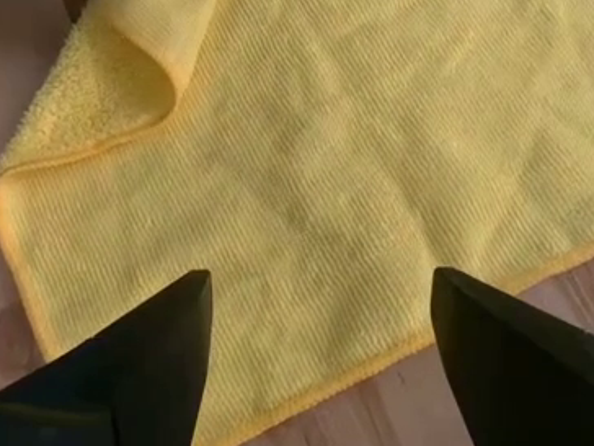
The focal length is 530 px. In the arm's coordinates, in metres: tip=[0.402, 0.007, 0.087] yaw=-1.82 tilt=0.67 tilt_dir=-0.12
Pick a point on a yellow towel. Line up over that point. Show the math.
Yellow towel: pixel (418, 87)
Where the gripper would land: (329, 326)
Error right in the image ≈ 0.041 m
Error up in the image ≈ 0.099 m
Image right, in the arm's axes = (cos(yaw), sin(yaw)) = (cos(-1.82), sin(-1.82)) = (-0.247, -0.969)
Image up, in the arm's axes = (-sin(yaw), cos(yaw)) = (0.969, -0.247)
Move = error right × image right + error up × image up = 0.041 × (-0.247, -0.969) + 0.099 × (0.969, -0.247) = (0.086, -0.064) m
New position = tip + move = (0.402, 0.007) + (0.086, -0.064) = (0.488, -0.057) m
Distance to move = √(0.086² + (-0.064)²) = 0.107 m
Already lined up (within 0.02 m)? 0.107 ≥ 0.02, so no
